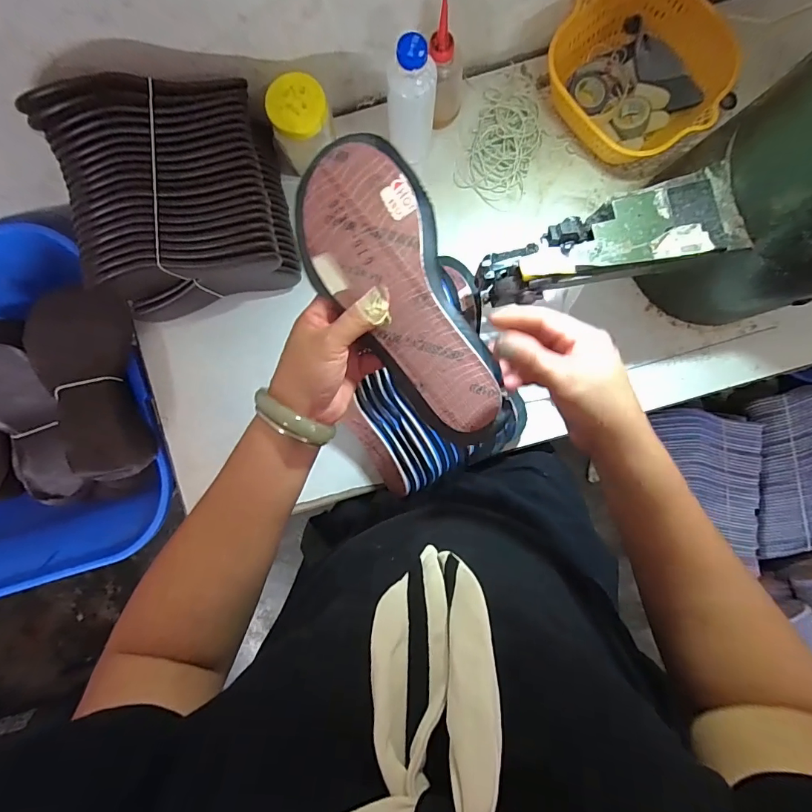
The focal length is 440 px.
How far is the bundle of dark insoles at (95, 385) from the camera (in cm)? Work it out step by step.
Opposite edges: (71, 287), (107, 482)
Physical span ~ 26.7 cm
Span in pixels = sqrt((107 - 71)**2 + (482 - 287)**2) = 198 px
Depth = focal length * physical span / span in pixels = 440 * 26.7 / 198 = 59.3 cm
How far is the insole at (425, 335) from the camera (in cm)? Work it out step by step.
Opposite edges: (339, 138), (465, 444)
Physical span ~ 26.1 cm
Span in pixels = sqrt((465 - 339)**2 + (444 - 138)**2) = 331 px
Depth = focal length * physical span / span in pixels = 440 * 26.1 / 331 = 34.7 cm
